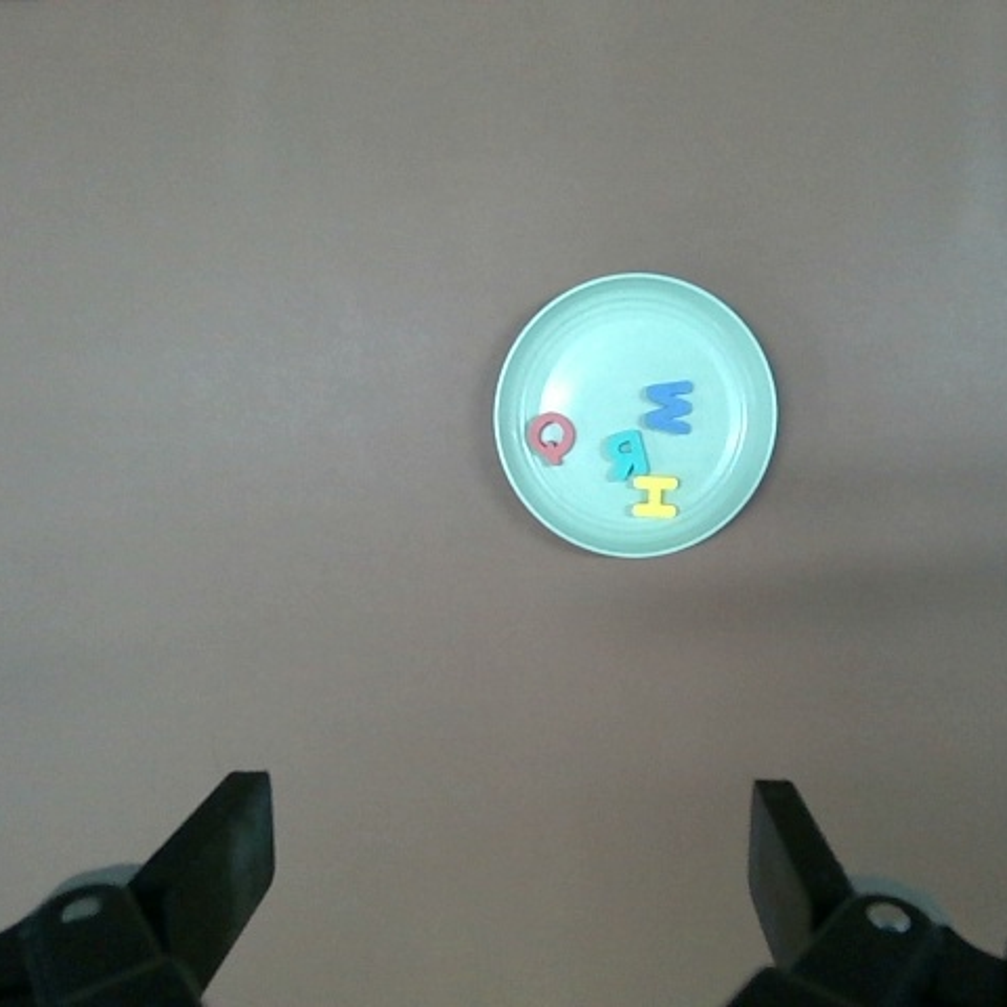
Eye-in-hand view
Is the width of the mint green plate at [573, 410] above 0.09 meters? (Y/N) Y.
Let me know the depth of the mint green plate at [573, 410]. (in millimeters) Estimated at 595 millimeters.
